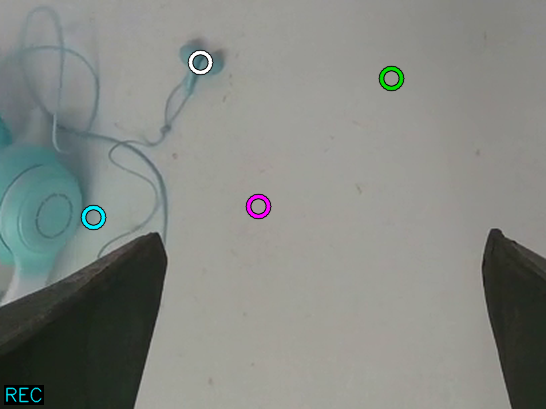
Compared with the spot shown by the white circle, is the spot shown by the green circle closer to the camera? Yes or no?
Yes
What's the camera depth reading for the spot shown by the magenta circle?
39.2 cm
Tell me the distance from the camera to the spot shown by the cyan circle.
46.4 cm
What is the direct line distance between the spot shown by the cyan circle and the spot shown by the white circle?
14.9 cm
